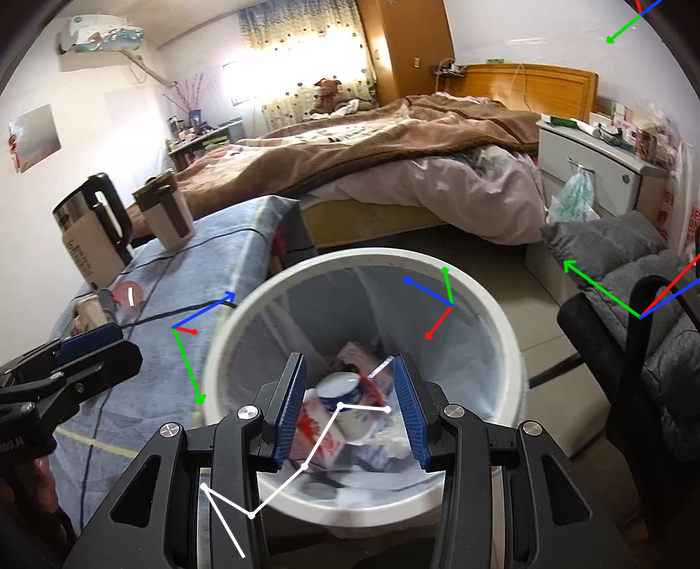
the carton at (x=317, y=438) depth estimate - 8.9 inches.
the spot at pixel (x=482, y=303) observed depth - 7.9 inches.
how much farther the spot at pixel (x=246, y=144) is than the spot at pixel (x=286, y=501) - 57.9 inches.
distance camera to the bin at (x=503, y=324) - 7.1 inches.
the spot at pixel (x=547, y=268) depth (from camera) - 30.7 inches.
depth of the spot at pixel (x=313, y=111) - 89.4 inches.
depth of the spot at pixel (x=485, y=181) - 26.8 inches.
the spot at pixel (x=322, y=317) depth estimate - 12.0 inches.
